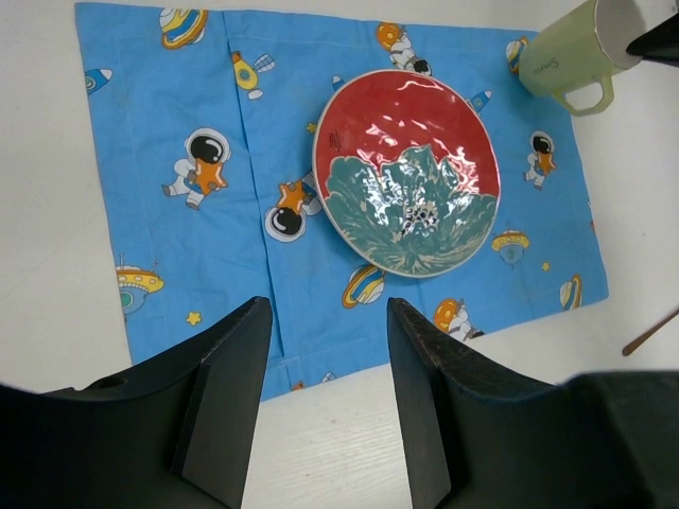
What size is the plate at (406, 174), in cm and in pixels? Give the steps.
True size ≈ 21.3 cm
Edge pixels: (377, 71), (435, 275)
Apparent size = sqrt((435 - 377)^2 + (275 - 71)^2) = 212 px
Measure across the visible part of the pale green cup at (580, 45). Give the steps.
True size ≈ 8.9 cm
Edge pixels: (551, 25), (618, 71)
Apparent size = sqrt((618 - 551)^2 + (71 - 25)^2) = 81 px
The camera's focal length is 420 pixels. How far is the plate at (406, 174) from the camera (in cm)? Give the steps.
Depth = focal length * true size / apparent size = 420 * 21.3 / 212 = 42.2 cm
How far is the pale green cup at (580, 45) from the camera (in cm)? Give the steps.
Depth = focal length * true size / apparent size = 420 * 8.9 / 81 = 46.1 cm
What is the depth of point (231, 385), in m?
0.101
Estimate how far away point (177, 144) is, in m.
0.361
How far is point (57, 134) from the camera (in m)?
0.329
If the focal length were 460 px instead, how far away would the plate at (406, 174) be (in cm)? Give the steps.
Depth = focal length * true size / apparent size = 460 * 21.3 / 212 = 46.2 cm
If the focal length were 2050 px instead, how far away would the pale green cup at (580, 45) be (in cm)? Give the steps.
Depth = focal length * true size / apparent size = 2050 * 8.9 / 81 = 225.2 cm
